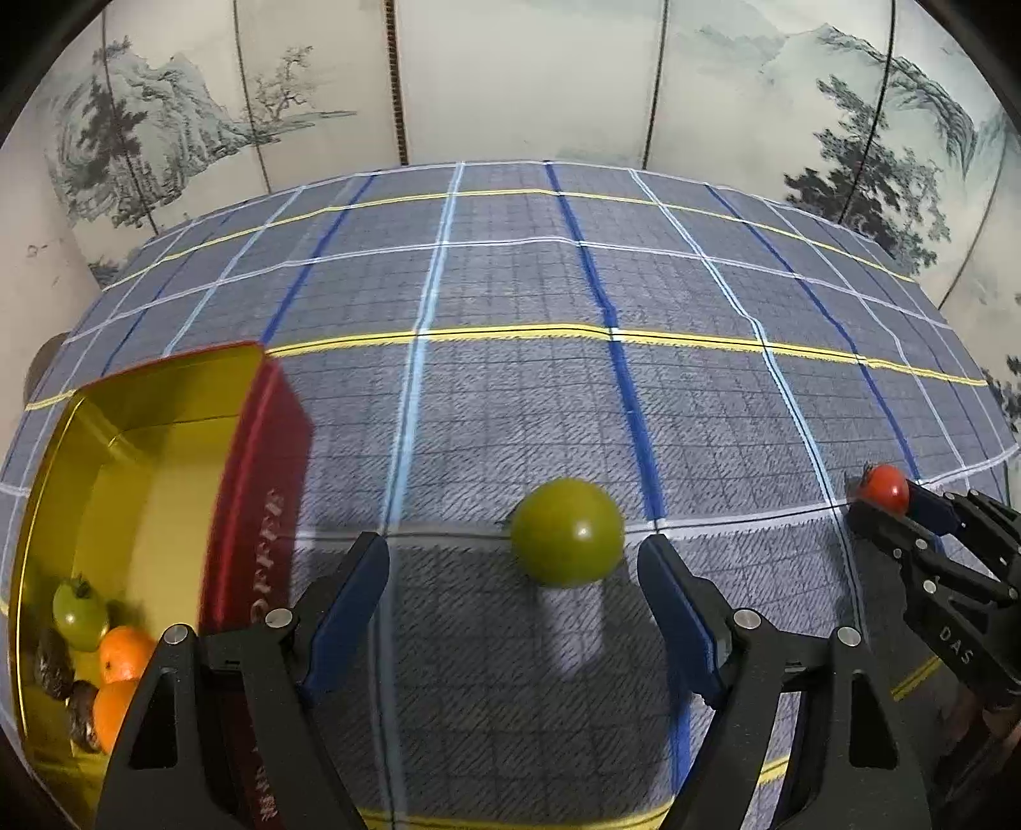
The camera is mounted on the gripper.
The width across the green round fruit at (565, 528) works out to 1.4 in.
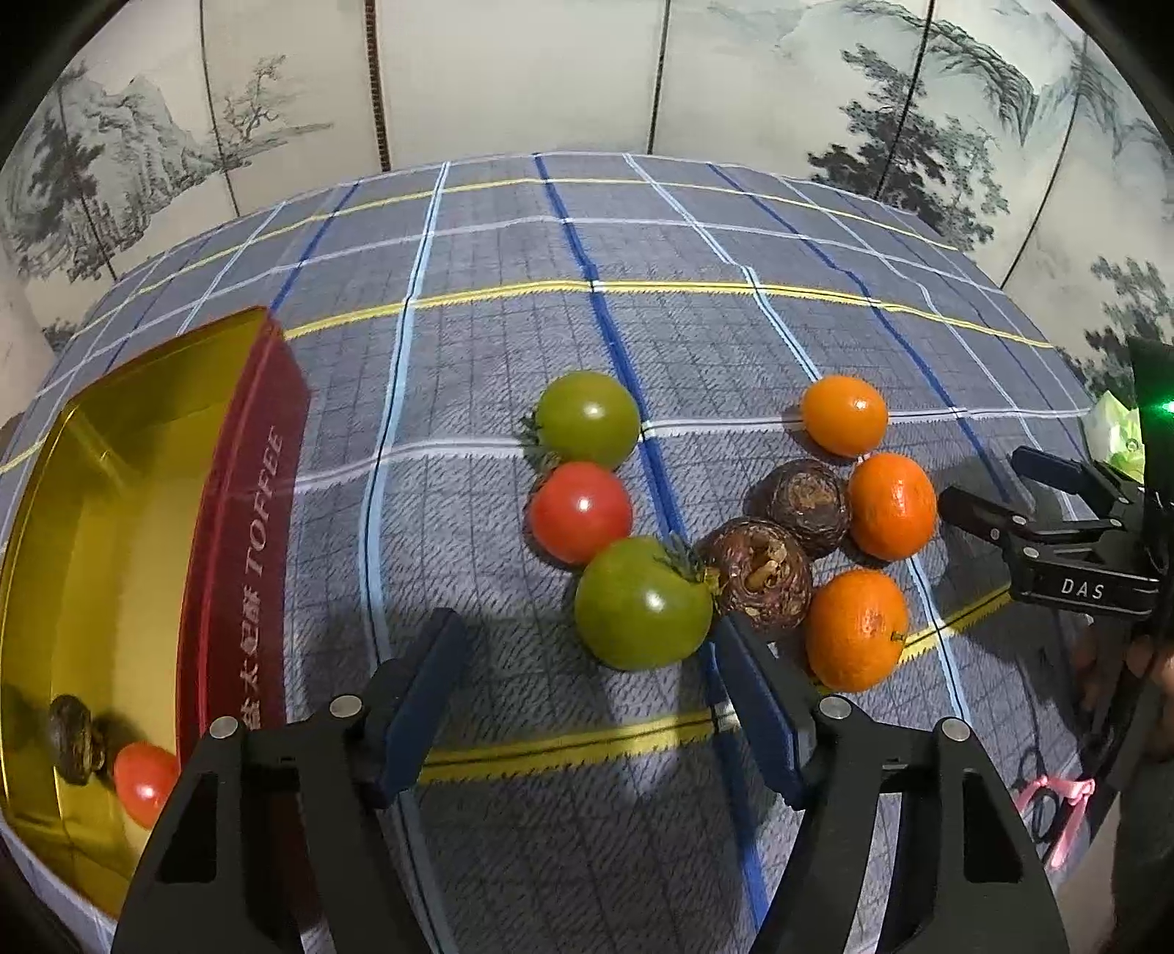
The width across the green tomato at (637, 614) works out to 1.4 in.
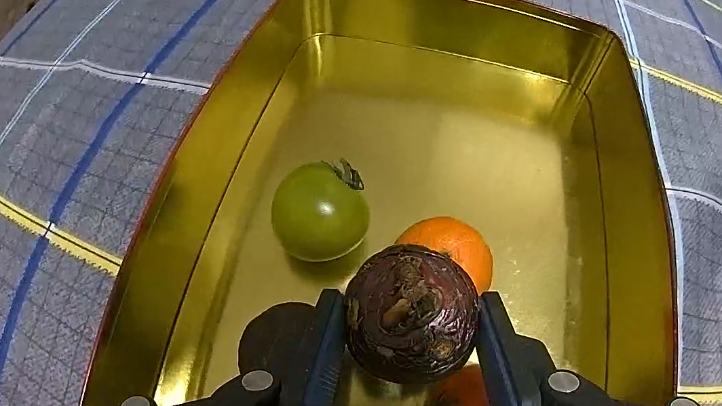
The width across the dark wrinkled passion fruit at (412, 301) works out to 1.4 in.
